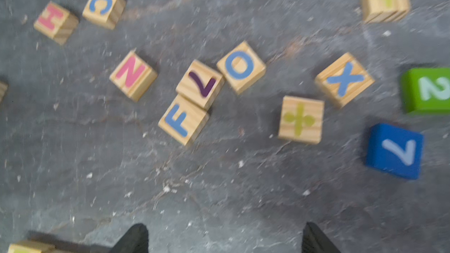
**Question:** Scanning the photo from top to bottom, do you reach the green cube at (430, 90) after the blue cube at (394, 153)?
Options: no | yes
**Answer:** no

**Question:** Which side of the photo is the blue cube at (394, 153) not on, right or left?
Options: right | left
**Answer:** left

